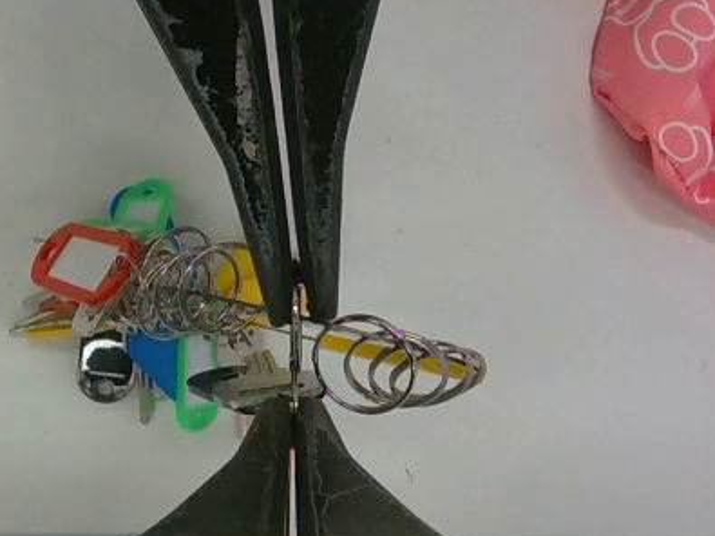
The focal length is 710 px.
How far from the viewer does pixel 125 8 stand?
27.8cm

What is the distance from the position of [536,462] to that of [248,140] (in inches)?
13.58

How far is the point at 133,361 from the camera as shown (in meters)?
0.26

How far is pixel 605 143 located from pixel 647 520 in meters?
0.24

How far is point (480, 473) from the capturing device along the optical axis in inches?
14.93

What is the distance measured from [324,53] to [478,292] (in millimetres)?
292

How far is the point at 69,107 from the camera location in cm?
26.7

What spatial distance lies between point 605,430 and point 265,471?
1.244 feet

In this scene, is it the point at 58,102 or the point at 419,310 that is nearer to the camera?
the point at 58,102

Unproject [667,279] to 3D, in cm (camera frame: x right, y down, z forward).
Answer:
(19.5, 0.8, 46.1)

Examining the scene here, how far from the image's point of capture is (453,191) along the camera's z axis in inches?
14.47

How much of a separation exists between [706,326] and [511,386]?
178 millimetres

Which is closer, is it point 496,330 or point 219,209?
point 219,209

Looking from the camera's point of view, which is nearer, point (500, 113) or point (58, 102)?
point (58, 102)

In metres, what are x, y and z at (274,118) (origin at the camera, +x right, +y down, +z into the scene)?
(-0.012, -0.021, 0.104)

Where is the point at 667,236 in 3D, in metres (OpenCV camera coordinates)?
(0.194, -0.019, 0.461)

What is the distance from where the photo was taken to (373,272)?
0.34 meters

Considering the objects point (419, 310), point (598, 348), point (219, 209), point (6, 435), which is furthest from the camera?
point (598, 348)

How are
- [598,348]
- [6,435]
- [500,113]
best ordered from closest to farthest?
[6,435] → [500,113] → [598,348]

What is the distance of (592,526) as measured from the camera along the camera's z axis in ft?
1.41

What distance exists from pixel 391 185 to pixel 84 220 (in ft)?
0.48

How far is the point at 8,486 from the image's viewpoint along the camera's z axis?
25.2cm

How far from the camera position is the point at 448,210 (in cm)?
36.6
